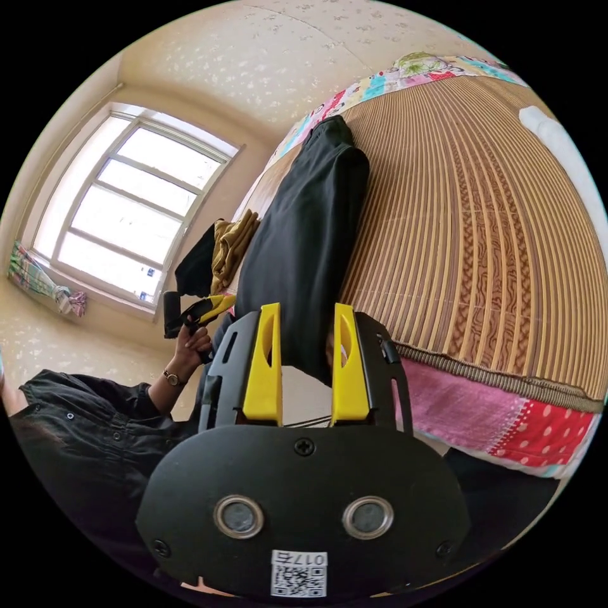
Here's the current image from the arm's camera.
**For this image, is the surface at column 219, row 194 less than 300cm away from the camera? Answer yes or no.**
Yes.

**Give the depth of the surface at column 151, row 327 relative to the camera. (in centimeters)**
Around 118.5cm.

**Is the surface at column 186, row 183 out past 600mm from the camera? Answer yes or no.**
Yes.

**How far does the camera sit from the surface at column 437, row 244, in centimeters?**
About 12.0cm.

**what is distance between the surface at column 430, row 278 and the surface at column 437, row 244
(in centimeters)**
~3.3cm

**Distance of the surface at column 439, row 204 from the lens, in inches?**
Close to 4.9in.

